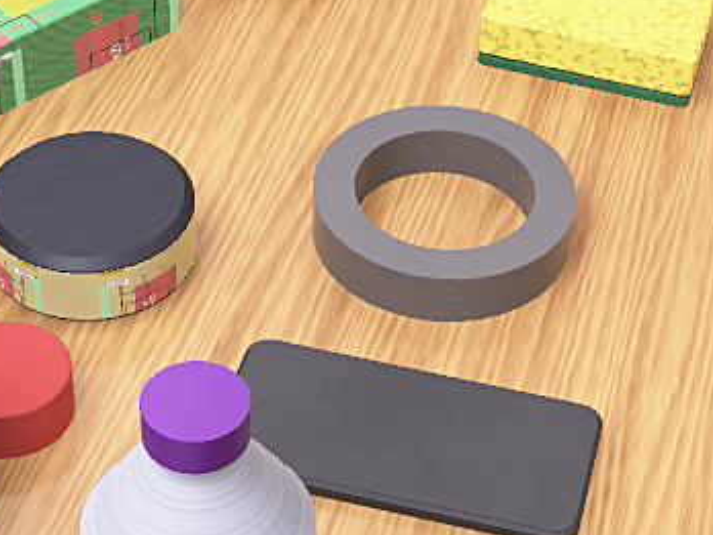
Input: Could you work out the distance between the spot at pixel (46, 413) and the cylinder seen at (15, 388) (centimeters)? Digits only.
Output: 1.5
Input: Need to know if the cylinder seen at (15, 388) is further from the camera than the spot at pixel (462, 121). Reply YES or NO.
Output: NO
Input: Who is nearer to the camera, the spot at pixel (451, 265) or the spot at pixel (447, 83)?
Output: spot at pixel (451, 265)
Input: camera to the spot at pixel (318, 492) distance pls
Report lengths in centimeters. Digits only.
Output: 74.6
